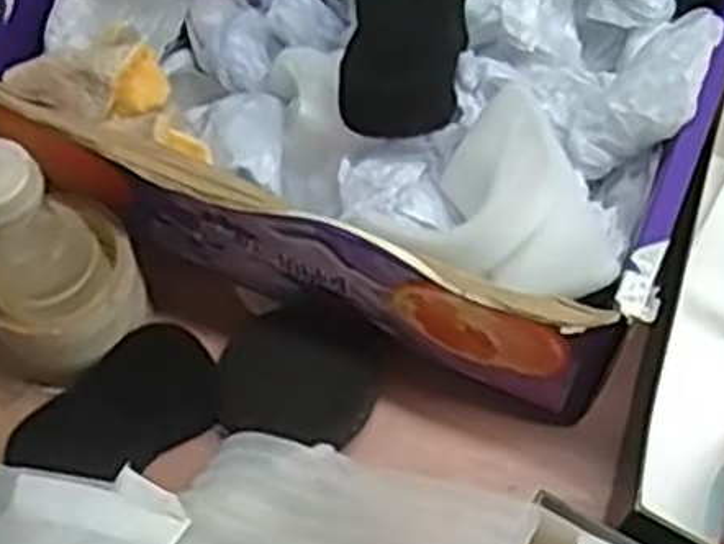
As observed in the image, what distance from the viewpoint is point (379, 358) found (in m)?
0.65

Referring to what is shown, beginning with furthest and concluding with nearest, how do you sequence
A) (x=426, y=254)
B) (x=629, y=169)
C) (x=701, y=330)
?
(x=701, y=330) > (x=629, y=169) > (x=426, y=254)

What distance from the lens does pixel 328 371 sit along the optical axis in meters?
0.66

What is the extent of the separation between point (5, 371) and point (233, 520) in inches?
7.06

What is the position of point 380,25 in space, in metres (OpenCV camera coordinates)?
(0.010, -0.134, 0.588)

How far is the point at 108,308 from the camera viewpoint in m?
0.62

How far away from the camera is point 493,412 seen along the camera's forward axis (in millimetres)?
671

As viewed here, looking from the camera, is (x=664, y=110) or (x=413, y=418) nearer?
(x=664, y=110)

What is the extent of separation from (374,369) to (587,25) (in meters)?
0.25

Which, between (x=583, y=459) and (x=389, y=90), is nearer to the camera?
(x=389, y=90)

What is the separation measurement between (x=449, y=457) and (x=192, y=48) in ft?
1.00

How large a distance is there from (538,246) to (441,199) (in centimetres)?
6.1

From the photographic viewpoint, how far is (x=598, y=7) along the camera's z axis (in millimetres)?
635

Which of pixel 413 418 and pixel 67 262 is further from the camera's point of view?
pixel 413 418

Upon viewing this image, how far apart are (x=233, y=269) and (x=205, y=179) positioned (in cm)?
10.6

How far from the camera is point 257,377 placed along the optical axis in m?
0.66

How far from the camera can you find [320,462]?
0.60 metres

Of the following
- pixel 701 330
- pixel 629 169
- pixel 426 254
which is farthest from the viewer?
pixel 701 330

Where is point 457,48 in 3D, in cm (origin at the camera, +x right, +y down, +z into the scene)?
(5.4, -12.5, 60.4)

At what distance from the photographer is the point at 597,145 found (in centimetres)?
59.9

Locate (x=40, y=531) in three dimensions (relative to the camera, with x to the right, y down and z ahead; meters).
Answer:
(-0.147, 0.119, 0.516)

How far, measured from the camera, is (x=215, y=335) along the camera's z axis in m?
0.67

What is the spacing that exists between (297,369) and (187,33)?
22.6 centimetres
